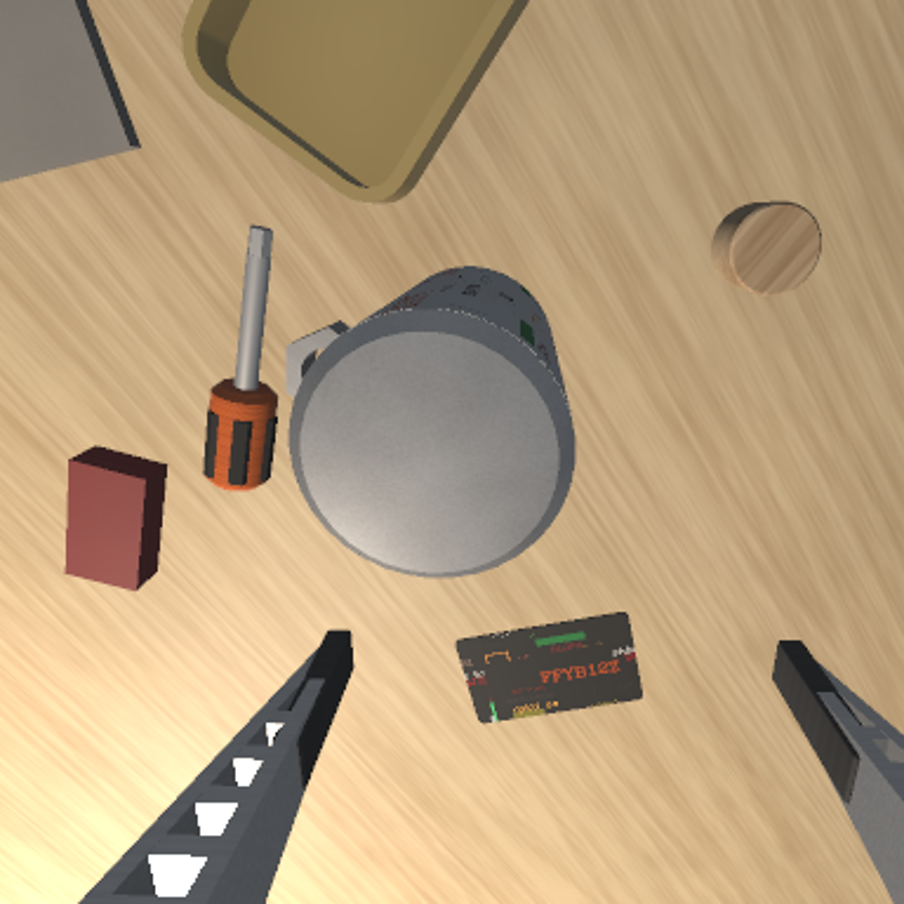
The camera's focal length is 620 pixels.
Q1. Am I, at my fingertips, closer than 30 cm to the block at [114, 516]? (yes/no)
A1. yes

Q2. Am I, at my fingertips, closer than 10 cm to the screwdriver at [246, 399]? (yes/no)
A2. no

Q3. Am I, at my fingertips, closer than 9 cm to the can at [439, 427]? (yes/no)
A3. yes

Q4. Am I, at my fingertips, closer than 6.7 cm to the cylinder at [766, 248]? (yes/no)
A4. no

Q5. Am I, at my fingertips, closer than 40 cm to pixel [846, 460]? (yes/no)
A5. yes

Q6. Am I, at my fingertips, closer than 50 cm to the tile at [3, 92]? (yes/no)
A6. yes

